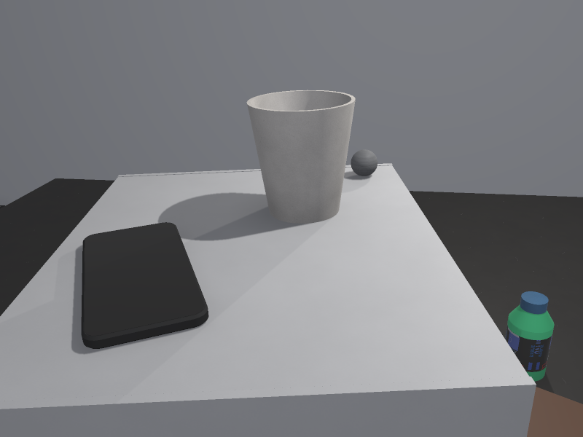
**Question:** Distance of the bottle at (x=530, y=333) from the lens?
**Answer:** 62.9 cm

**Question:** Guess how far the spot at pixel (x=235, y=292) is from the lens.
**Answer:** 33.5 cm

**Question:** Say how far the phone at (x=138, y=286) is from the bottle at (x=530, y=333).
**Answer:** 49.2 cm

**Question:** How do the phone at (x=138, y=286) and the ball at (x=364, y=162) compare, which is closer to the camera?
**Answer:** the phone

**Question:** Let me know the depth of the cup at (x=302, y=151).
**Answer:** 39.6 cm

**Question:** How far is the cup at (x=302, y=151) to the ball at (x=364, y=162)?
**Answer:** 13.2 cm

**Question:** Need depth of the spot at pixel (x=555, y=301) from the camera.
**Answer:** 81.7 cm

